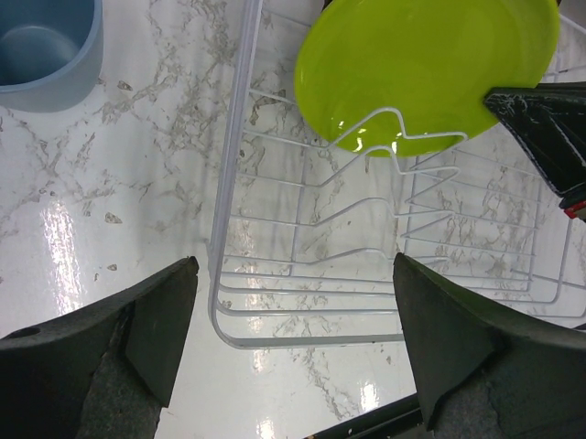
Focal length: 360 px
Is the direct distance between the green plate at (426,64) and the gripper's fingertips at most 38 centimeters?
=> yes
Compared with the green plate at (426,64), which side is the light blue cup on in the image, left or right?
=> left
